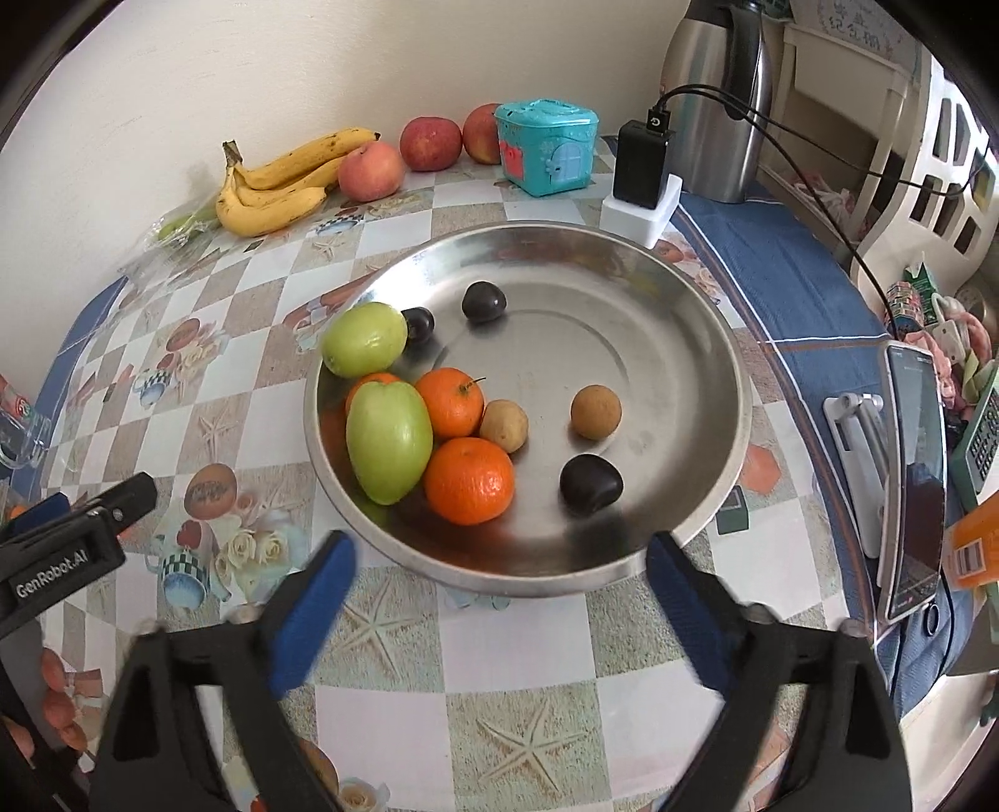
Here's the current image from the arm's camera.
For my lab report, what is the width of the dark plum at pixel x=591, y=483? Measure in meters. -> 0.027
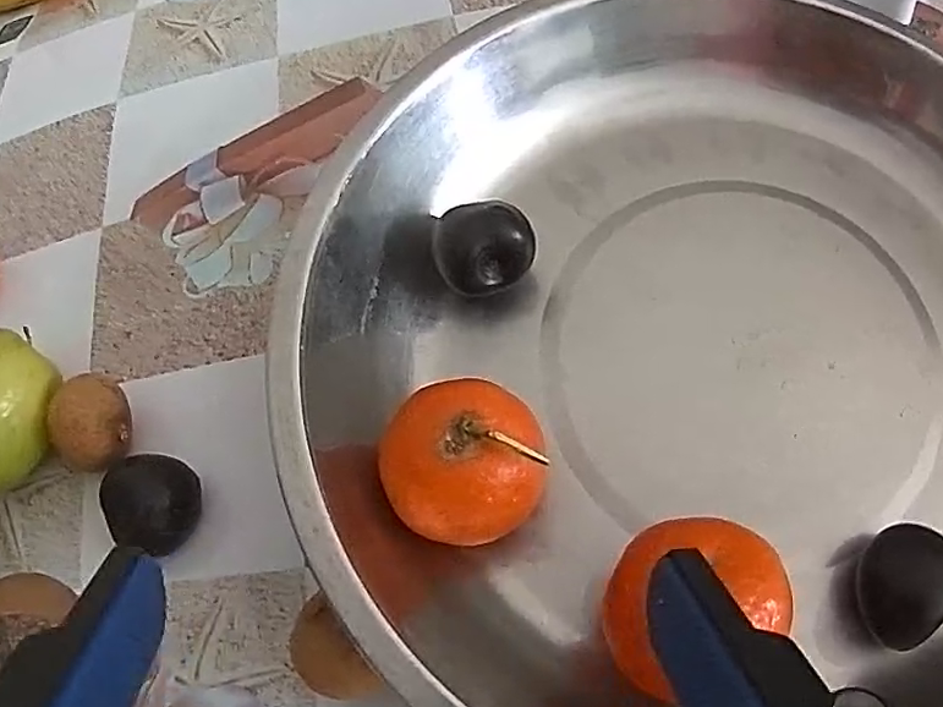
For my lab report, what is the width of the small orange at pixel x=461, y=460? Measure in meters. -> 0.035
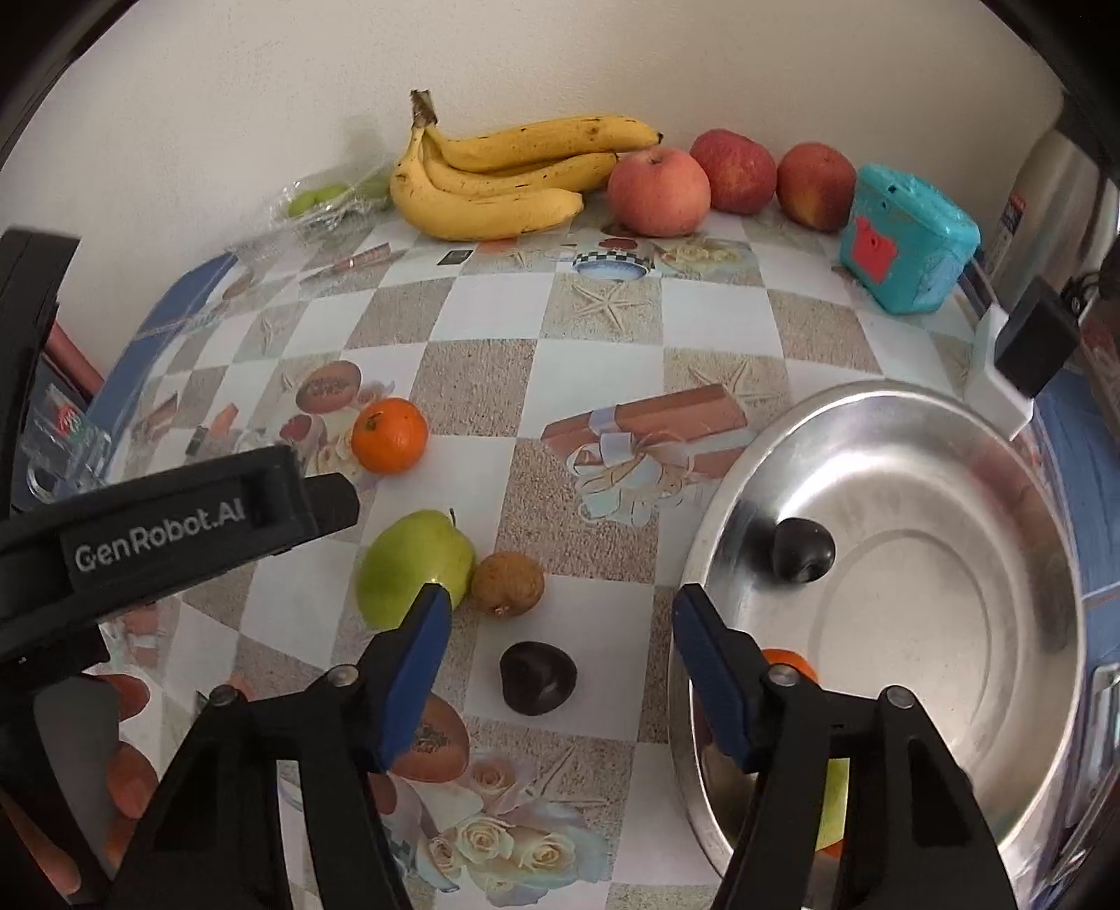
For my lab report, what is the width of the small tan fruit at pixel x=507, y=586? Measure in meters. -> 0.025
